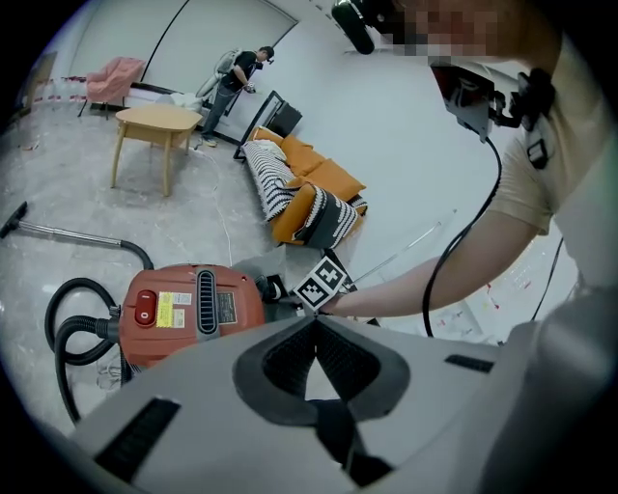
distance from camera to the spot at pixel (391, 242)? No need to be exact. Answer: Around 108 centimeters
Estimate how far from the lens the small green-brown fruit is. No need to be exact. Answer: I'd need a view that shows the small green-brown fruit, and this one doesn't.
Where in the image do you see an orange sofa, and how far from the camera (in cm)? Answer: (310, 193), 74 centimeters
